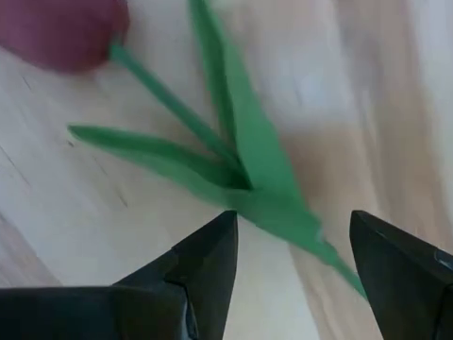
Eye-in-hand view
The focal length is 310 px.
how far is the loose maroon tulip at (56, 34) off the gripper centerline, left or right, in mm? Left 77 mm
How far must you still advance to be level with the loose maroon tulip at (56, 34), in mm? 8 mm
Looking through the gripper camera, what's the vertical distance between the gripper's aim line and the loose maroon tulip at (56, 34), in mm? Up 64 mm
